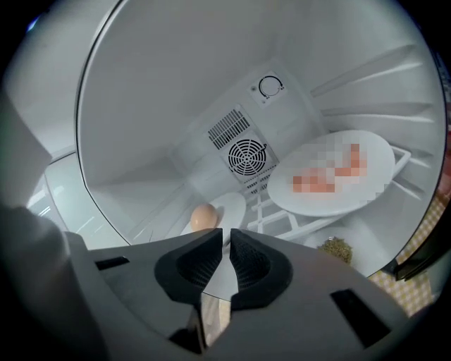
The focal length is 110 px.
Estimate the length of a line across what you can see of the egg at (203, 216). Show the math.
True size ≈ 4.5 cm
Opposite edges: (190, 219), (219, 214)
Size in pixels = √((219 - 190)² + (219 - 214)²) = 29 px
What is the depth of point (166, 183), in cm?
23.6
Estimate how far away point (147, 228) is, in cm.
15.7
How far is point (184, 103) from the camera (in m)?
0.135
